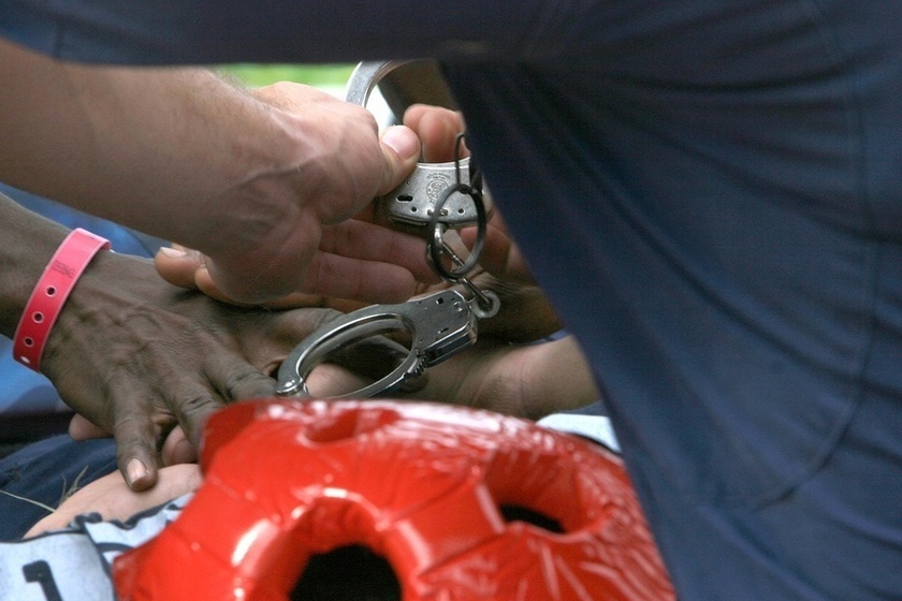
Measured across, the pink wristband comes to 1.7 cm.
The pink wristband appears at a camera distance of 89.7 cm.
